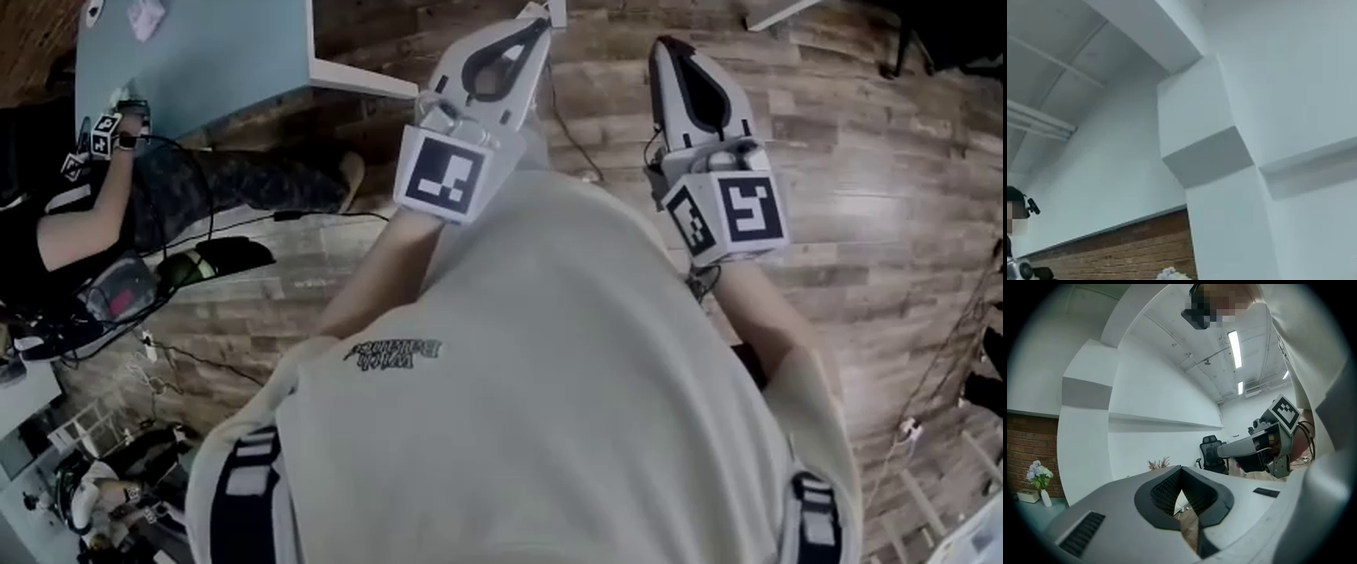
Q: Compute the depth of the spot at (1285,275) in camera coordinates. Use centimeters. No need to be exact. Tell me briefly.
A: 58cm from the camera.
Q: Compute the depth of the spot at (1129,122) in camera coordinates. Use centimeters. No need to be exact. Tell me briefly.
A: 168cm from the camera.
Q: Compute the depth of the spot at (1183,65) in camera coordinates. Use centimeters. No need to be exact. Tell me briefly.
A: 115cm from the camera.
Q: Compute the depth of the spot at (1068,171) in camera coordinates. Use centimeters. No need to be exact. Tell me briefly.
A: 225cm from the camera.
